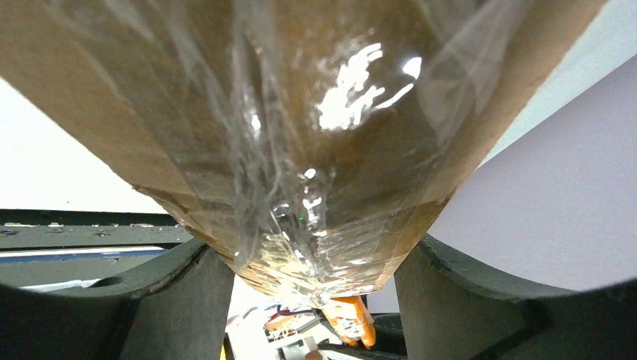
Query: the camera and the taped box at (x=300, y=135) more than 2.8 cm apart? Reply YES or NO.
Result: YES.
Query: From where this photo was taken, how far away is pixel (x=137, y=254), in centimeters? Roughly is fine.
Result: Around 38 cm.
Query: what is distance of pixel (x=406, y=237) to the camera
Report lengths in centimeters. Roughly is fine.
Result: Around 9 cm.
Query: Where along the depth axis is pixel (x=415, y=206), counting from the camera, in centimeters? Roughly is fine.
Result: Around 8 cm.
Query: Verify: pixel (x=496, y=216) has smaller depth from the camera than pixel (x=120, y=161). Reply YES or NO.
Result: NO.
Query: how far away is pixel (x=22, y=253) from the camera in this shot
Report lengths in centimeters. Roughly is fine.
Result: Around 30 cm.
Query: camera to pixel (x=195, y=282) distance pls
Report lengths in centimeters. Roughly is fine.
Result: Around 9 cm.
